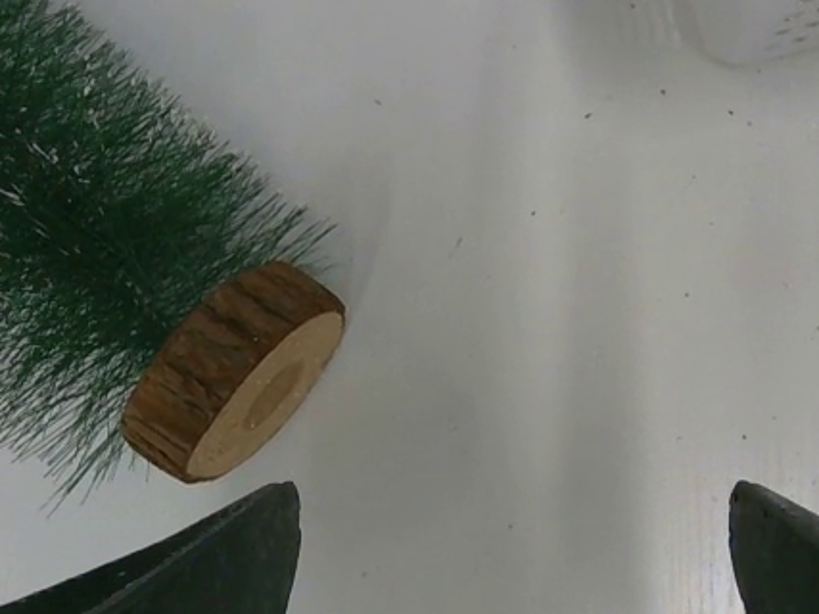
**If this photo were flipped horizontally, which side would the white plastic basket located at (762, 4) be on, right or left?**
left

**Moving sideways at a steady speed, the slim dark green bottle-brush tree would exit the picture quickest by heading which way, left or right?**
left

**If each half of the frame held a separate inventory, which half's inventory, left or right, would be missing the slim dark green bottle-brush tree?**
right

